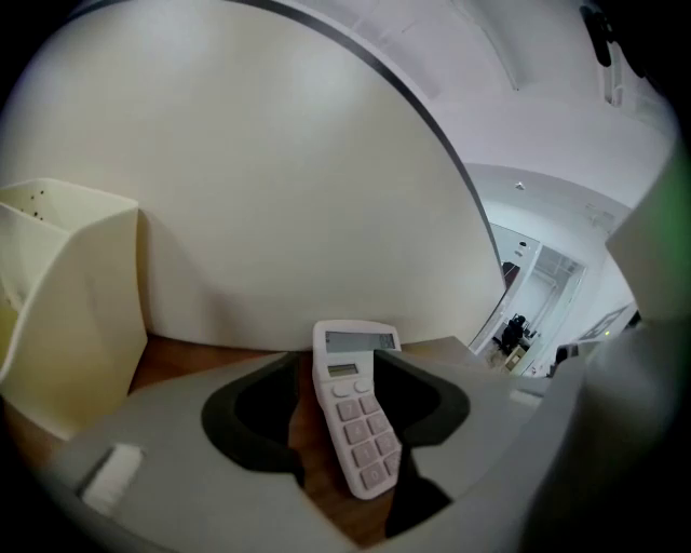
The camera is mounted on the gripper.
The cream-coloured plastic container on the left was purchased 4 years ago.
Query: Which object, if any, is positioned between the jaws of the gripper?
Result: A pale pink calculator
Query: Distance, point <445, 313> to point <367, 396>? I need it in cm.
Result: That's roughly 26.1 centimetres.
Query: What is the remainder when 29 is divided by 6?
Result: 5
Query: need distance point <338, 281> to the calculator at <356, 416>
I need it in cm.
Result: approx 11.9 centimetres
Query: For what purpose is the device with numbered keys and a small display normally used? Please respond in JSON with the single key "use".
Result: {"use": "performing arithmetic calculations"}
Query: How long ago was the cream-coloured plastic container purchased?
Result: 4 years ago
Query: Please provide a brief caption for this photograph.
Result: Robotic gripper at work on a desk
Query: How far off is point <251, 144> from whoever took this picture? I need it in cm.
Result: Depth: 6.7 centimetres.
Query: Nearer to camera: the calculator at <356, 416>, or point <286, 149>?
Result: Point <286, 149>.
